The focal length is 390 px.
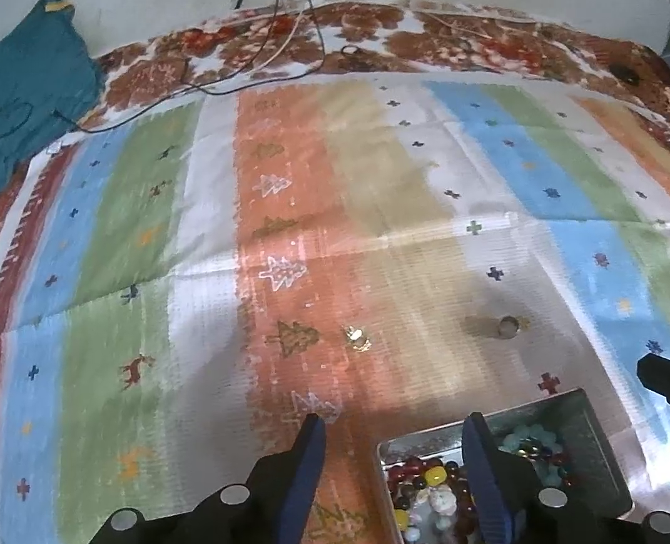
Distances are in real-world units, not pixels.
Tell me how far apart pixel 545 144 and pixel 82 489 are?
0.687 metres

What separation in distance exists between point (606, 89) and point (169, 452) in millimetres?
1091

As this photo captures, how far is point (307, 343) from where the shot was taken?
29.7 cm

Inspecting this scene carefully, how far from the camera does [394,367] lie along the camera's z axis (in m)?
0.284

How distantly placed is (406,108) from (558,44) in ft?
2.098

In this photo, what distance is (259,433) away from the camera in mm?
244

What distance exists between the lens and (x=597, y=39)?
798mm

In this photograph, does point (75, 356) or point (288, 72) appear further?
point (288, 72)

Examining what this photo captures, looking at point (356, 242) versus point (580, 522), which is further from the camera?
point (356, 242)

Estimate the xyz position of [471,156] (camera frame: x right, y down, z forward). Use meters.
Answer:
(0.170, -0.156, 0.462)

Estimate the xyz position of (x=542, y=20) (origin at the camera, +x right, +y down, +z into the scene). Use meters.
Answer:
(0.544, -0.758, 0.815)

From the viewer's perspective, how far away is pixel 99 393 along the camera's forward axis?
26.8cm

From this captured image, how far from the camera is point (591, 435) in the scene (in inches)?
7.21

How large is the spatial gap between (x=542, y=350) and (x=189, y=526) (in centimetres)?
30.2

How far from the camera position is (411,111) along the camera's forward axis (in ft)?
1.768

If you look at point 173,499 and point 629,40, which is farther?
point 629,40

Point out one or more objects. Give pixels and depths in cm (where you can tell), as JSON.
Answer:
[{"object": "beaded bracelets", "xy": [436, 506]}, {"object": "metal tin", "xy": [585, 418], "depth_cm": 19.0}, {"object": "striped bedspread", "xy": [135, 244], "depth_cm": 37.5}, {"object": "silver ring", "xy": [507, 325]}, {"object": "gold ring", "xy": [358, 340]}]

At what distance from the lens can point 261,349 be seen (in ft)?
0.957
